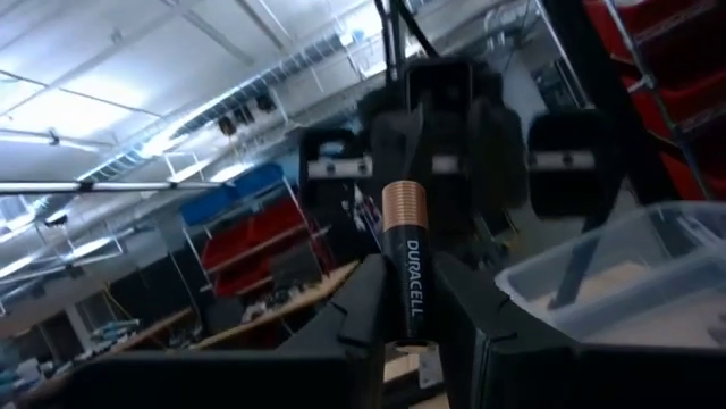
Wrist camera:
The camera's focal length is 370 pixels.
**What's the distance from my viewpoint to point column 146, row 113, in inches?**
140.3in.

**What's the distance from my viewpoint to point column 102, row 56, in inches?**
104.8in.

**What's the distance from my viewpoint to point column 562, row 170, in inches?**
8.3in.

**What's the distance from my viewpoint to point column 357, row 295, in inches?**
3.0in.

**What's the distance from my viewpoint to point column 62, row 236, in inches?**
163.8in.

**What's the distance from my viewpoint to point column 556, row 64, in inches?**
168.7in.

